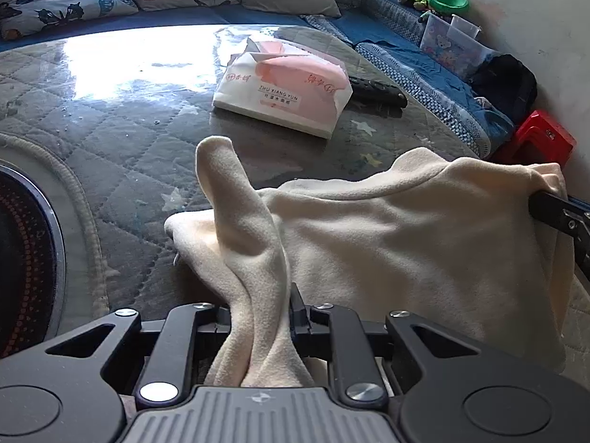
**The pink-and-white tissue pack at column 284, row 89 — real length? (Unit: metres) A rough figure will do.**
I make the pink-and-white tissue pack at column 284, row 89 about 0.12m.

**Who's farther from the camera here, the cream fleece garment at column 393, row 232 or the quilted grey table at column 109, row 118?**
The farther one is the quilted grey table.

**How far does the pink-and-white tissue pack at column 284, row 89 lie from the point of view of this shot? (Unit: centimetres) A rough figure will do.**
The depth is 31cm.

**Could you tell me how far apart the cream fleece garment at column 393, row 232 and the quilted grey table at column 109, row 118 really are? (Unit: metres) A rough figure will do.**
I'd say 0.25m.

